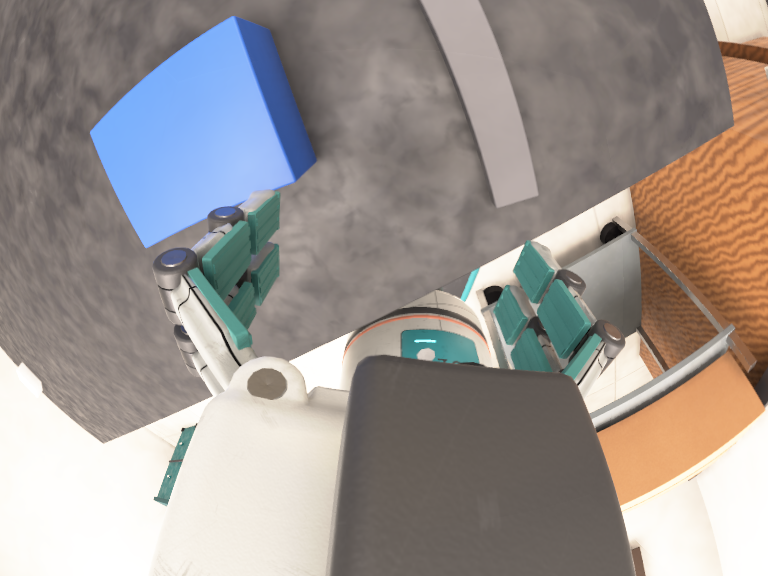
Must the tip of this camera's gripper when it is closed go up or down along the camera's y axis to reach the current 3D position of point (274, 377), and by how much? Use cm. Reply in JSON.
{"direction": "down", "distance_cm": 3.3}

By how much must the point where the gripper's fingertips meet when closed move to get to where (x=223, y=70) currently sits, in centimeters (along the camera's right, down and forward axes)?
(-10.4, -11.5, -1.6)

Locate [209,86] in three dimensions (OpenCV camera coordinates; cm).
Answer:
(-10.8, -12.4, 13.8)

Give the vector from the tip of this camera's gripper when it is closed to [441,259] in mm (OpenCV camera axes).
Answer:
(46, -10, 129)

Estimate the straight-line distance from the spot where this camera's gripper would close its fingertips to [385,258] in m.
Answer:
0.131

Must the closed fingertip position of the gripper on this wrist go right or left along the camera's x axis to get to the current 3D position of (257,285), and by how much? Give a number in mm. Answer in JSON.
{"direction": "left", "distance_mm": 64}

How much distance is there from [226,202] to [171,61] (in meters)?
0.111

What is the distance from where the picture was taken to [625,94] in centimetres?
16.8

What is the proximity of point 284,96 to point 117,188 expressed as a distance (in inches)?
6.23

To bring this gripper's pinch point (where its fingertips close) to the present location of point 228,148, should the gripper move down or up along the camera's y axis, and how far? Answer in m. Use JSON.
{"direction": "up", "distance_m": 0.073}

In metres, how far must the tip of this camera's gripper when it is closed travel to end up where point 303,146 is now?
0.120

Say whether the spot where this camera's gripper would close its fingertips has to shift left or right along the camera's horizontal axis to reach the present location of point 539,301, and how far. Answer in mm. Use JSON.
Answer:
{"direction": "right", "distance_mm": 65}

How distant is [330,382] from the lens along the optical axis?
164.0 cm

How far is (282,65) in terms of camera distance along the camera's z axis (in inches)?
7.05

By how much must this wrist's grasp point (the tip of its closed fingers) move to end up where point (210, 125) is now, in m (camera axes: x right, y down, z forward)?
(-0.118, -0.088, 0.004)

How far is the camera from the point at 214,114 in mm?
149

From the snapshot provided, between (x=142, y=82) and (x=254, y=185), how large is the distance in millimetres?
121

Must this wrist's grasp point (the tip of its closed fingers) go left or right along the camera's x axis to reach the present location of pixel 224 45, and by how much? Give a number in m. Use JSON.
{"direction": "left", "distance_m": 0.102}

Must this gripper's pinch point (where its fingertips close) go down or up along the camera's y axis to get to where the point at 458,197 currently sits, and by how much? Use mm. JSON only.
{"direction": "up", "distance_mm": 60}

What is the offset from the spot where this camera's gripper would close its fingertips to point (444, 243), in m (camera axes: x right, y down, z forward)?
(0.047, -0.024, 0.119)
